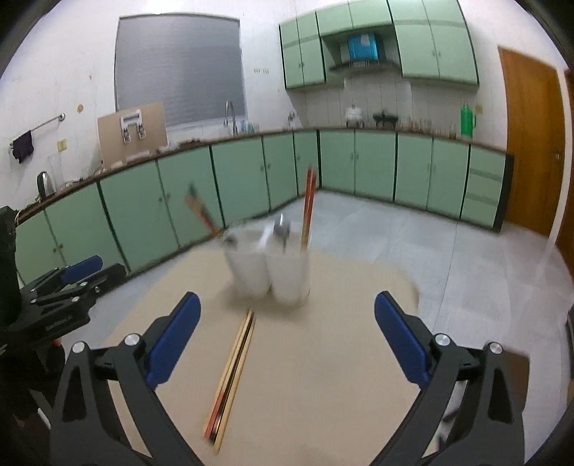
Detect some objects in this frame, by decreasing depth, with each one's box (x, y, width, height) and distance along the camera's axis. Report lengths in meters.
- green cabinet: [320, 130, 34, 63]; 2.268 m
- green cabinet: [293, 131, 26, 64]; 2.254 m
- green cabinet: [355, 130, 41, 70]; 1.986 m
- green cabinet: [263, 133, 34, 76]; 1.986 m
- green cabinet: [212, 138, 58, 88]; 1.745 m
- green cabinet: [395, 134, 37, 75]; 1.703 m
- green cabinet: [427, 139, 42, 79]; 1.480 m
- green cabinet: [158, 147, 65, 99]; 1.378 m
- green cabinet: [100, 162, 78, 110]; 1.193 m

